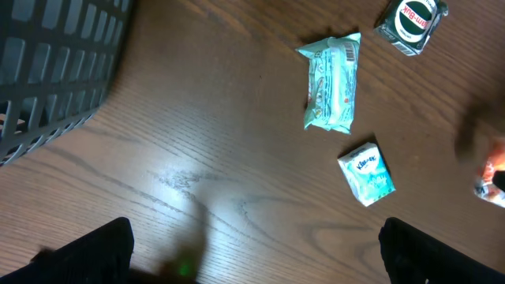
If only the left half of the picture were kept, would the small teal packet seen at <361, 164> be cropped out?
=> yes
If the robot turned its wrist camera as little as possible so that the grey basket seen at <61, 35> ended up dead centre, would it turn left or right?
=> left
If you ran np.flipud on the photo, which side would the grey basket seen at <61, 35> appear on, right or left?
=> left
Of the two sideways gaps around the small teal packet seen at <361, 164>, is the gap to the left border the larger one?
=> yes
